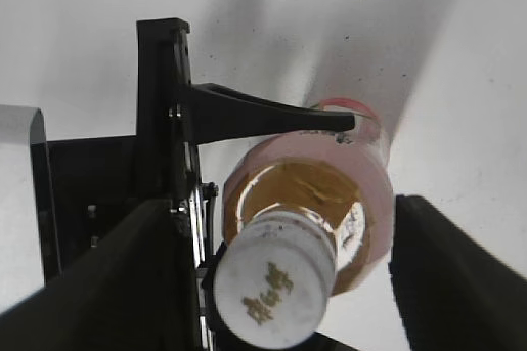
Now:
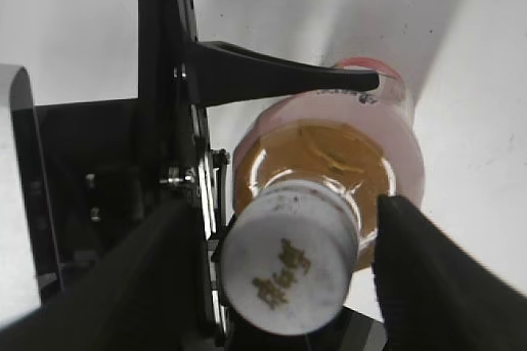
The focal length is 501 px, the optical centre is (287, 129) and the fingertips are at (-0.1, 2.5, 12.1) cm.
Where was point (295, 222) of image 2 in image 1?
[280, 247]
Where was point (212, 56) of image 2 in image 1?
[205, 99]
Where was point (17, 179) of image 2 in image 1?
[34, 209]
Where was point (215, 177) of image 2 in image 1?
[204, 208]
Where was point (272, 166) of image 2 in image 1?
[259, 198]
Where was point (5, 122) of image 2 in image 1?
[25, 158]
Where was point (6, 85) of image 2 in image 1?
[26, 125]
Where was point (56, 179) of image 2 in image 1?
[60, 209]
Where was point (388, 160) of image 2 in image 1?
[361, 194]
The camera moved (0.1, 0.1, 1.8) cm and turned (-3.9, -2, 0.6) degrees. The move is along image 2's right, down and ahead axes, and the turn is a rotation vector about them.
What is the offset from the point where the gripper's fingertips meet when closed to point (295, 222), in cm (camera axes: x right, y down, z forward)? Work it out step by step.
In image 1: (280, 247)
Lens distortion: small
Without the rotation = (280, 247) rotated by (3.9, 2, -0.6) degrees = (299, 212)
Shift in y = 212 - 222 = -10 px
Pixels from centre = 212 - 129 = 83 px
Depth = (focal length * move down - pixels from centre * move ahead) / shift = (501 * 0.1 - 83 * 1.8) / (-10) = (50.1 - 149.4) / (-10) = -99.3 / (-10) = 9.9 cm
Right of the camera = (x - centre x) * depth / focal length = (295 - 287) * 9.9 / 501 = 0.2 cm
Down from the camera = (y - centre y) * depth / focal length = (222 - 129) * 9.9 / 501 = 1.8 cm
From the fingertips = (right, down, depth) - fingertips = (0.2, 1.8, 9.9) - (-0.1, 2.5, 12.1) = (0.3, -0.7, -2.2) cm
Between the fingers? maybe
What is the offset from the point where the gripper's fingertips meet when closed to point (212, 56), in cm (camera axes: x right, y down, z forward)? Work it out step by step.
In image 1: (205, 99)
Lens distortion: small
Without the rotation = (205, 99) rotated by (3.9, 2, -0.6) degrees = (222, 66)
Shift in x = 222 - 212 = 10 px
Pixels from centre = 222 - 287 = -65 px
Depth = (focal length * move right - pixels from centre * move ahead) / shift = (501 * 0.1 - (-65) * 1.8) / 10 = (50.1 - (-117)) / 10 = 167.1 / 10 = 16.7 cm
Right of the camera = (x - centre x) * depth / focal length = (212 - 287) * 16.7 / 501 = -2.5 cm
Down from the camera = (y - centre y) * depth / focal length = (56 - 129) * 16.7 / 501 = -2.4 cm
From the fingertips = (right, down, depth) - fingertips = (-2.5, -2.4, 16.7) - (-0.1, 2.5, 12.1) = (-2.4, -4.9, 4.6) cm
Between the fingers? no
